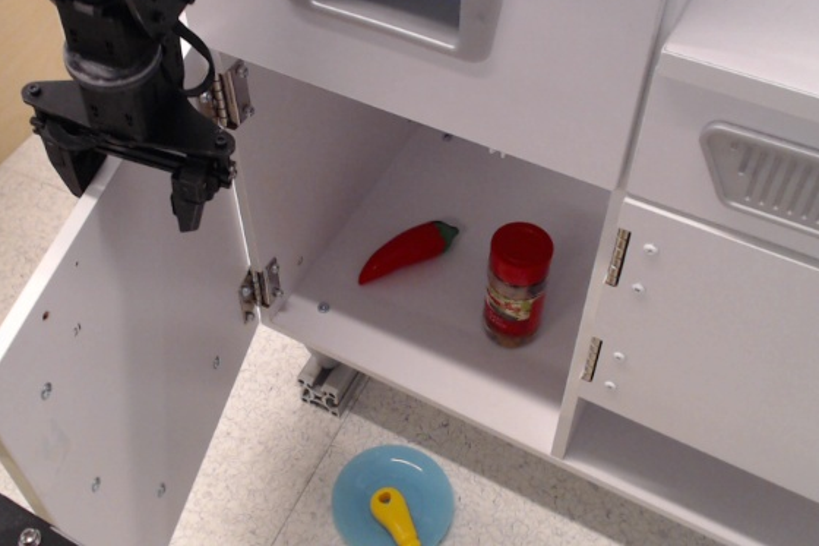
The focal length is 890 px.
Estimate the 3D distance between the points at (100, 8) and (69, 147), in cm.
10.5
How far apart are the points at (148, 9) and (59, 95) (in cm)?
9.7
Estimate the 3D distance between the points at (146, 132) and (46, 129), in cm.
5.6
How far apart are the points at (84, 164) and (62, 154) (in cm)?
2.2
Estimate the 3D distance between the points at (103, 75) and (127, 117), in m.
0.030
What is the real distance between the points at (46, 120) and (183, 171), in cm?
7.1
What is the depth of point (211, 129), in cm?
40.7
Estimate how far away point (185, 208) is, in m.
0.430
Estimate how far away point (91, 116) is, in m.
0.395
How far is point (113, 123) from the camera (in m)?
0.394
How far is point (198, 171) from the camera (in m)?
0.411
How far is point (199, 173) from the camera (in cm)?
41.1
